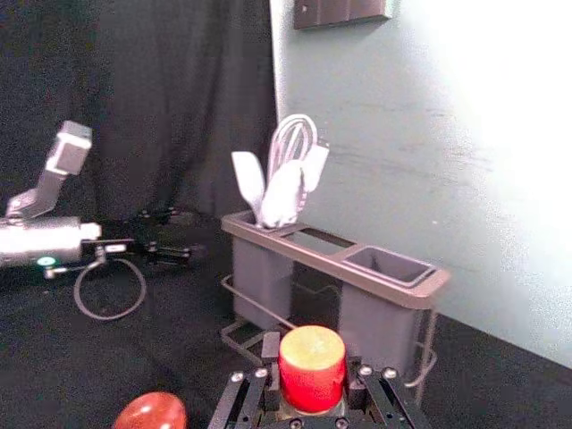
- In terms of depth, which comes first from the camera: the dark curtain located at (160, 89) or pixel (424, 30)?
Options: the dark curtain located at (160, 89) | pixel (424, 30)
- pixel (424, 30)
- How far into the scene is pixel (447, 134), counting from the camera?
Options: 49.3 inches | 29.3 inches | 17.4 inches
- 29.3 inches
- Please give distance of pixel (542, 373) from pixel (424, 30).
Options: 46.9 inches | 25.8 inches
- 25.8 inches
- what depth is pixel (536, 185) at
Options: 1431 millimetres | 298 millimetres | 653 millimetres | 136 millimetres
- 653 millimetres
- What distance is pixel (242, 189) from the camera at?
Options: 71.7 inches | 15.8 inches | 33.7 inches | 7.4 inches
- 15.8 inches
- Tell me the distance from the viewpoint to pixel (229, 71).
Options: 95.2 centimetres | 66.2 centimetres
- 95.2 centimetres
